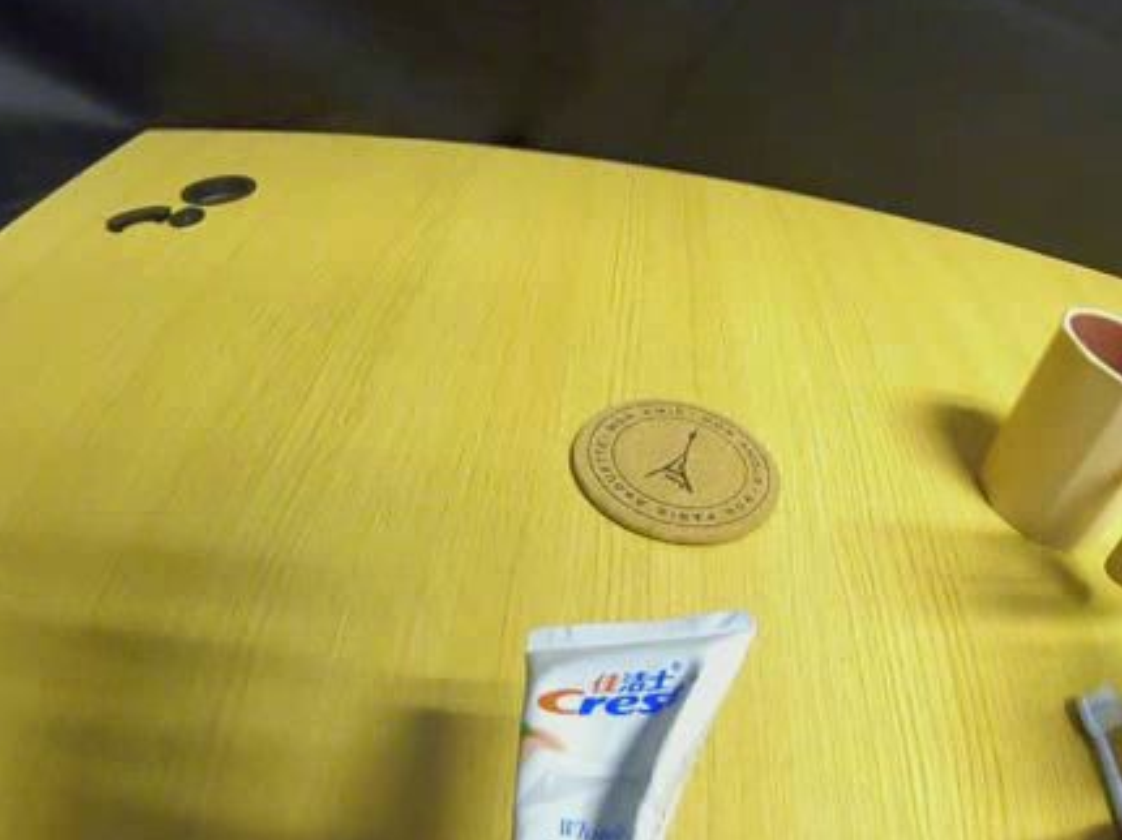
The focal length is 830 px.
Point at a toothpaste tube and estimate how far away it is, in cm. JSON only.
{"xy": [622, 682], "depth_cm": 14.7}
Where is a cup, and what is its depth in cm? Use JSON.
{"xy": [1110, 403], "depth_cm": 30.1}
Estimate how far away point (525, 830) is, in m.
0.132
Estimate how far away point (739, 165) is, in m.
0.572
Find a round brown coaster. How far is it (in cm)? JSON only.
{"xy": [669, 468], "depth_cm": 35.3}
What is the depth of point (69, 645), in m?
0.245
